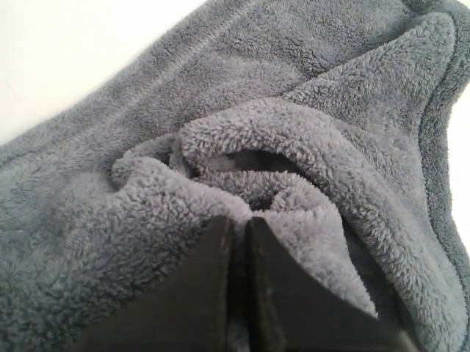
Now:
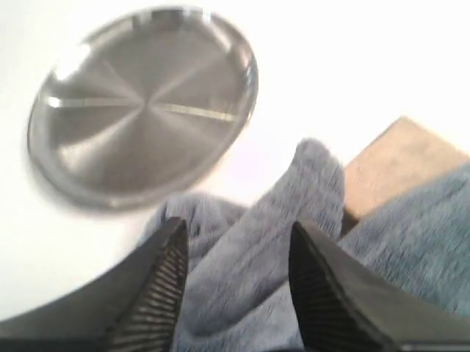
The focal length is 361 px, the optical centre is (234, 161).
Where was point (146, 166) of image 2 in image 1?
out of view
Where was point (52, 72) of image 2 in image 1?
out of view
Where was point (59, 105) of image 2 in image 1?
out of view
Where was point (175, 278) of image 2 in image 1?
on the gripper
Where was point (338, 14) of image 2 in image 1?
out of view
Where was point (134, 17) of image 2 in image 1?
out of view
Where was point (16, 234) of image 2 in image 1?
out of view
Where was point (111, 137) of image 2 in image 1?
out of view
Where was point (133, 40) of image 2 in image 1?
out of view
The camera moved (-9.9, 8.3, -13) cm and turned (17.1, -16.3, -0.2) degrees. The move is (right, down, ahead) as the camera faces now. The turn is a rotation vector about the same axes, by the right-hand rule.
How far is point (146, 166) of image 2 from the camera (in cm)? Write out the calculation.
In image 1: out of view, so can't triangulate
Depth ≈ 36.7 cm
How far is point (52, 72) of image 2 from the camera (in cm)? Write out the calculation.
In image 1: out of view, so can't triangulate
Depth ≈ 45.6 cm
